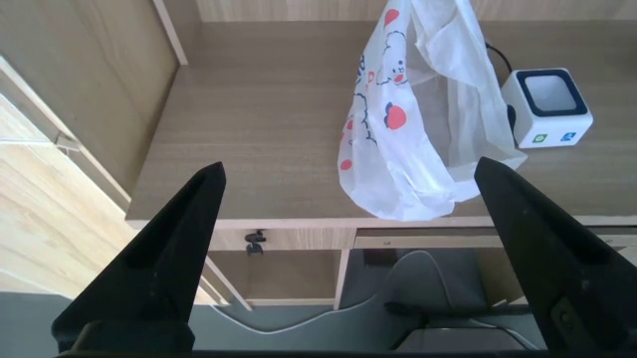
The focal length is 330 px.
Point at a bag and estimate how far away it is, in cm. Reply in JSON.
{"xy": [416, 178], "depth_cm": 37.3}
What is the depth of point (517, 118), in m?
0.511
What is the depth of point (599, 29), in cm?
70.8
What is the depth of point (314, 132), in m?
0.534
